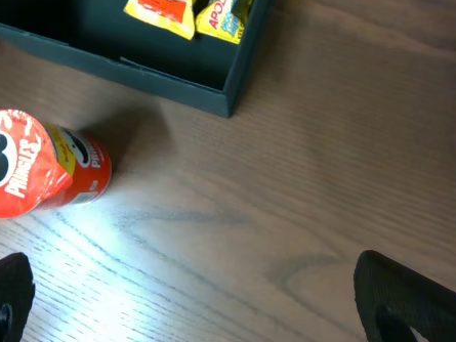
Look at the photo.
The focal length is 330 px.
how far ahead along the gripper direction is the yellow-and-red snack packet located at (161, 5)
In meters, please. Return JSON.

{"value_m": 0.237}

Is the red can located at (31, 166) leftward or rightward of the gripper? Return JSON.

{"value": "left"}

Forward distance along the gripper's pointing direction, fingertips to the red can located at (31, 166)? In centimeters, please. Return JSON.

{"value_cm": 11.7}

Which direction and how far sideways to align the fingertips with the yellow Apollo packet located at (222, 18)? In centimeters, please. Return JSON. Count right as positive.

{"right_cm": 2.6}

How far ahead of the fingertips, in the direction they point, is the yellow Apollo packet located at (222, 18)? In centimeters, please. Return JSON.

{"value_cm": 22.1}

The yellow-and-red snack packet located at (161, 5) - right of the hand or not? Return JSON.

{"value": false}

